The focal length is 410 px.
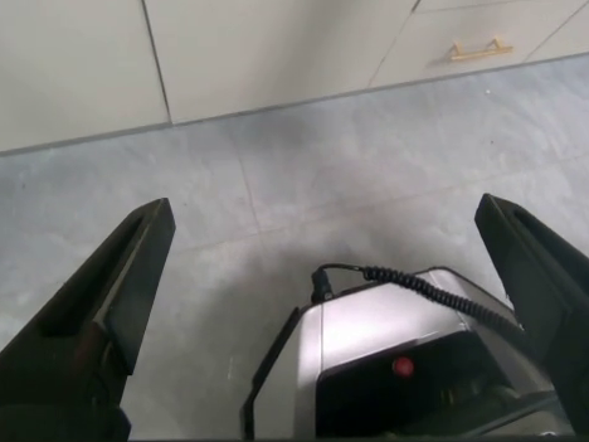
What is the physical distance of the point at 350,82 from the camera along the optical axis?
0.848 metres

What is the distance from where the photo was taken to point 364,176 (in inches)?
37.54

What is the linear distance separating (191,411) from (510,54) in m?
1.049

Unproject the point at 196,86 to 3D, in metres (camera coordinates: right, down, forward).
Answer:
(-0.167, -0.229, 0.703)

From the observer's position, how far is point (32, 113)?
2.096ft

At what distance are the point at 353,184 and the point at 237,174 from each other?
0.263 meters

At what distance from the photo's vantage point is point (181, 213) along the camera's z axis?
33.71 inches

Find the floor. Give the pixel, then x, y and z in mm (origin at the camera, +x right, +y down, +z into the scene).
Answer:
[272,160], at (-51, -135, 924)

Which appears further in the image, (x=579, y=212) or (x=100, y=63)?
(x=579, y=212)

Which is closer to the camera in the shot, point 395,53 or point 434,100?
point 395,53

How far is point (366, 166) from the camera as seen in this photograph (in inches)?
37.88

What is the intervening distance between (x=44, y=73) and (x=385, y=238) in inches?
27.43

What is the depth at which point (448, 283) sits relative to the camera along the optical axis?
676 millimetres

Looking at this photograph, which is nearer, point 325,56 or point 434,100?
point 325,56

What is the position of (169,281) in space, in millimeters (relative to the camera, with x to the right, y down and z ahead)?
(-250, 120, 815)

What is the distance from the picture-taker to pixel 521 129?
43.30 inches

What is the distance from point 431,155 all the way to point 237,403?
0.716 metres

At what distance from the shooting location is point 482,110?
3.569 feet
